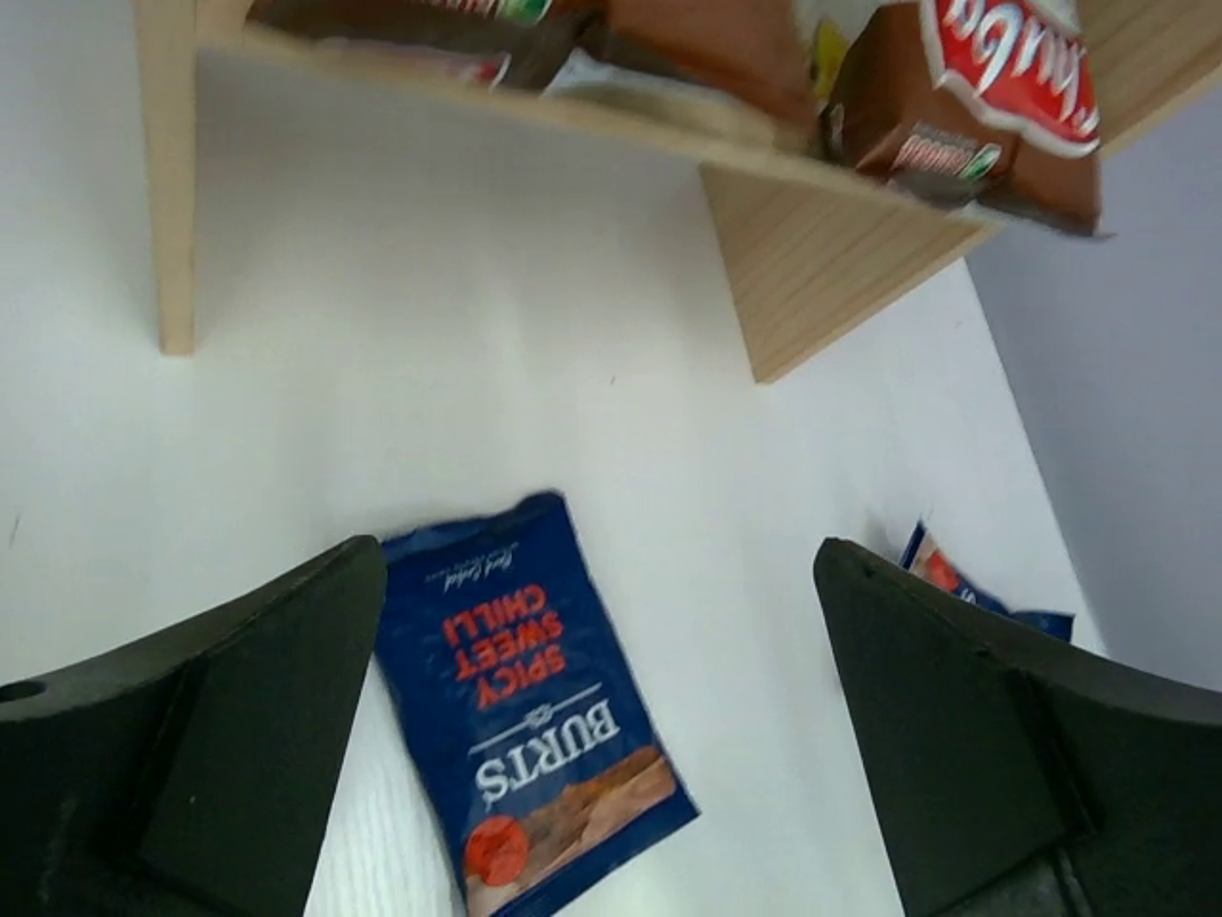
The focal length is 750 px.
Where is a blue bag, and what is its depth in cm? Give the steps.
Pixel: (548, 778)
Edge pixels: (408, 749), (629, 669)
Apparent size = sqrt((629 - 408)**2 + (749 - 669)**2) = 235 px
Real size ~ 12.2 cm
Distance = focal length * real size / apparent size = 750 * 12.2 / 235 = 38.9 cm
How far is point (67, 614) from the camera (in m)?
0.317
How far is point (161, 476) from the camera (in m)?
0.352
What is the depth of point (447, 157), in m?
0.500
